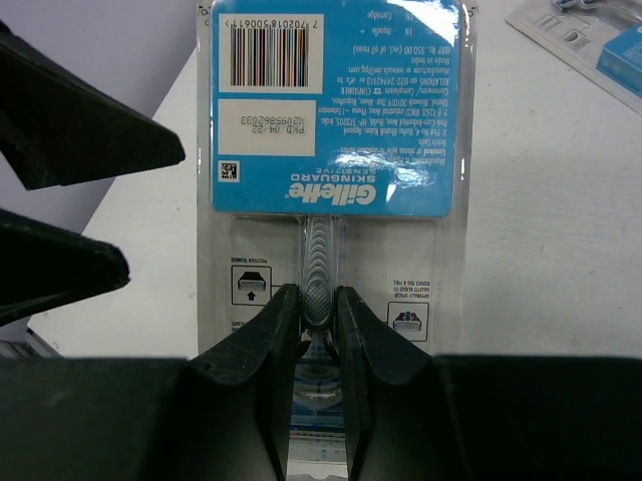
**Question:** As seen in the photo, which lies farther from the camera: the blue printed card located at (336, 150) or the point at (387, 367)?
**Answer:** The blue printed card located at (336, 150)

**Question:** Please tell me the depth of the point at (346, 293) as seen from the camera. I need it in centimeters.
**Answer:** Around 13.1 cm

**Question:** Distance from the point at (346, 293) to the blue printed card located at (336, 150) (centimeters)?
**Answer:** Around 4.7 cm

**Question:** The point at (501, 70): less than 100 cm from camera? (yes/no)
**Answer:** Yes

